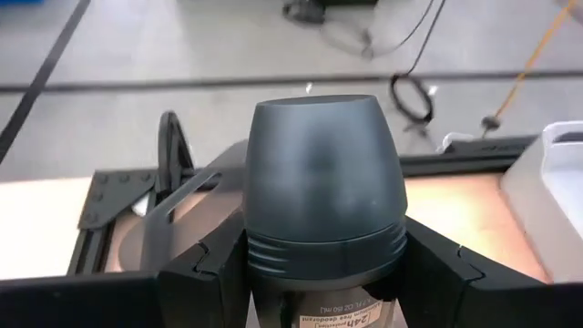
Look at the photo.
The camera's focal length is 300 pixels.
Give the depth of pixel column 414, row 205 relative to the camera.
~0.32 metres

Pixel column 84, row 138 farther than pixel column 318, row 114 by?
~1.30 metres

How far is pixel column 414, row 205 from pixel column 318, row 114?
~0.28 metres

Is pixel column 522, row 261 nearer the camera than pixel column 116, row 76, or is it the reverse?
pixel column 522, row 261

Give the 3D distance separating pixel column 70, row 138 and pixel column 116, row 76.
~0.43 metres

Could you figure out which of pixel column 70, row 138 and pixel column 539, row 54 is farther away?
pixel column 539, row 54

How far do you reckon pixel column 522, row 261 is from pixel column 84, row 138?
~1.64 metres

